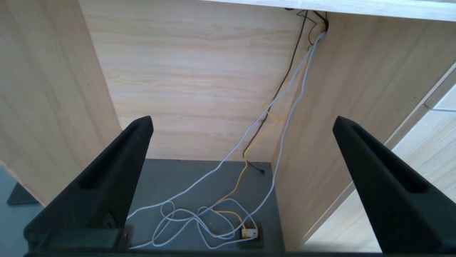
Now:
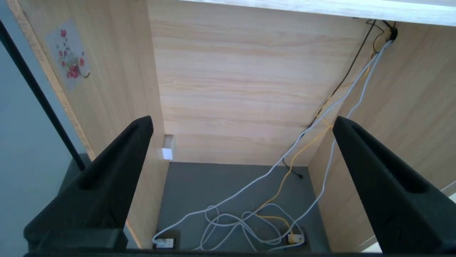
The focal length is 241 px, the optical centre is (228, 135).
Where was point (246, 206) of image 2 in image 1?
[203, 201]
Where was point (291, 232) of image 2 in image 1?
[243, 226]
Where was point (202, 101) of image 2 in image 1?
[152, 96]
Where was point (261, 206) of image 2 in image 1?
[218, 201]
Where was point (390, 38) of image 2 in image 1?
[325, 30]
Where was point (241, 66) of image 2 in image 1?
[183, 60]
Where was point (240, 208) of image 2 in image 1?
[197, 204]
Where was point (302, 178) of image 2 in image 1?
[264, 174]
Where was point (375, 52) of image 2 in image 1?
[310, 44]
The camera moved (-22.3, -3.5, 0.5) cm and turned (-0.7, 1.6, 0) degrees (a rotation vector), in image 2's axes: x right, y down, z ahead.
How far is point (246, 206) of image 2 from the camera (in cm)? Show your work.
Match in image 1: (203, 201)
Lens distortion: small
Without the rotation = (203, 201) rotated by (0.7, -1.6, 0) degrees = (196, 198)
Parallax in x = 196 - 246 = -50 px
Pixels from centre = 196 - 228 = -32 px
Depth = (focal length · move right - pixels from centre · move ahead) / parallax = (241 · (-22.3) - (-32) · 0.5) / (-50) = (-5374.3 - (-16)) / (-50) = -5358.3 / (-50) = 107.2 cm
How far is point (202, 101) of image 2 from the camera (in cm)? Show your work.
Match in image 1: (152, 96)
Lens distortion: small
Without the rotation = (152, 96) rotated by (0.7, -1.6, 0) degrees = (144, 93)
Parallax in x = 144 - 202 = -58 px
Pixels from centre = 144 - 228 = -84 px
Depth = (focal length · move right - pixels from centre · move ahead) / parallax = (241 · (-22.3) - (-84) · 0.5) / (-58) = (-5374.3 - (-42)) / (-58) = -5332.3 / (-58) = 91.9 cm
